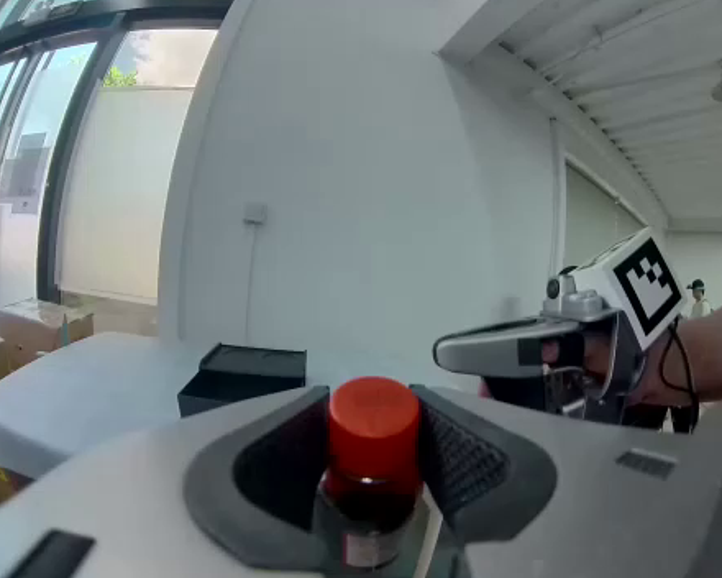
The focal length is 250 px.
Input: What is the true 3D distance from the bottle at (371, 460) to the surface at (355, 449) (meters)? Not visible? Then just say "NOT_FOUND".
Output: 0.008
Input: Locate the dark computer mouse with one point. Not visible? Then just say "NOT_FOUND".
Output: NOT_FOUND
